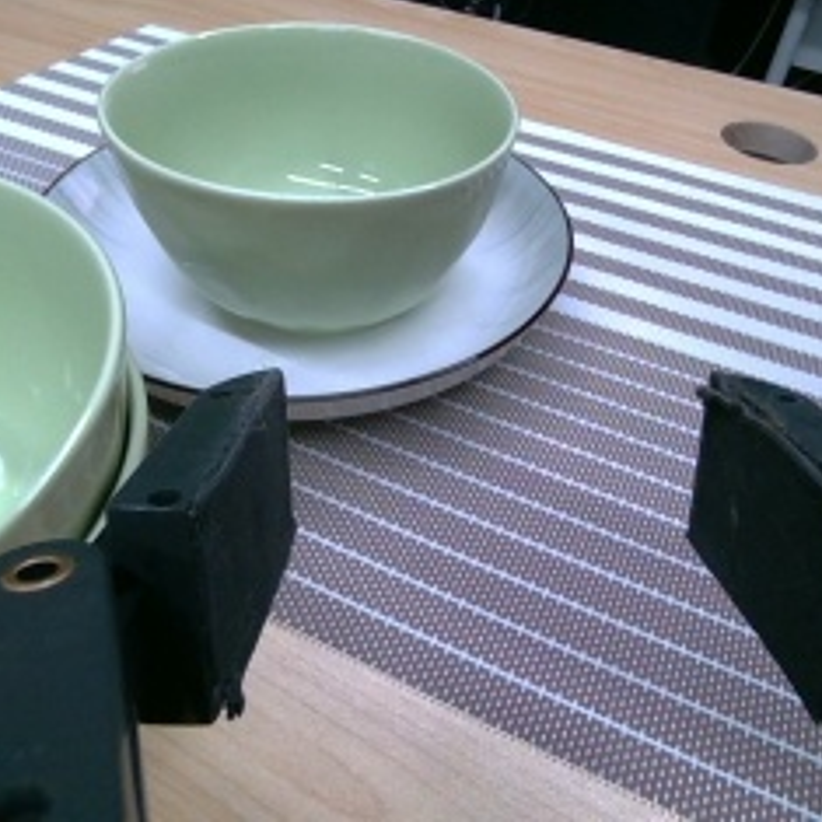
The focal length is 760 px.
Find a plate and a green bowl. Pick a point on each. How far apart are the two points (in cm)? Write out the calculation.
Plate: pixel (456, 330), depth ≈ 25.6 cm
Green bowl: pixel (313, 138), depth ≈ 27.9 cm
Offset across the image ≈ 9.0 cm
Depth offset = 27.9 - 25.6 = 2.3 cm
Distance = √(offset across the image² + depth offset²) = √(9.0² + 2.3²) = 9.3 cm
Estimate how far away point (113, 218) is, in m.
0.277
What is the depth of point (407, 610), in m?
0.188
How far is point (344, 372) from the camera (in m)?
0.241
